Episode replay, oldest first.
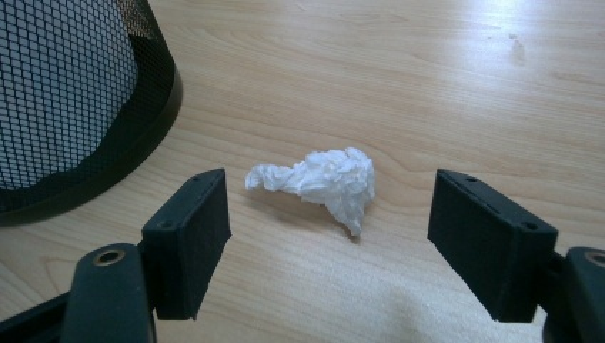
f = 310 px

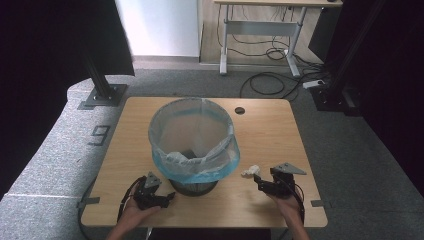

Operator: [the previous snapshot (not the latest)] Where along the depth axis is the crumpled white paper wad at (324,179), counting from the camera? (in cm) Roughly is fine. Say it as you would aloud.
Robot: fifteen centimetres
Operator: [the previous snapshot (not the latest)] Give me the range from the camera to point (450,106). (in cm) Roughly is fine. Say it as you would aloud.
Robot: twenty centimetres
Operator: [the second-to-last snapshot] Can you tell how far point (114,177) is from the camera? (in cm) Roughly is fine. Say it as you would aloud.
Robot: twenty centimetres
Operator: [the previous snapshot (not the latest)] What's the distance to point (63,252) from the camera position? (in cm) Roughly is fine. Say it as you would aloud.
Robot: seventeen centimetres
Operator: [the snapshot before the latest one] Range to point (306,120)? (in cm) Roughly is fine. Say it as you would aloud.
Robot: twenty-one centimetres
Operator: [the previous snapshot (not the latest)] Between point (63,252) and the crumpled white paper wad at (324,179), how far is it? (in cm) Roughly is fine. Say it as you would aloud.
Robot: fifteen centimetres
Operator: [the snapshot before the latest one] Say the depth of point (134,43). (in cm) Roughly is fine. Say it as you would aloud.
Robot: twenty-two centimetres
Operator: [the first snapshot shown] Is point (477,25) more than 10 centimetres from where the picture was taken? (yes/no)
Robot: yes
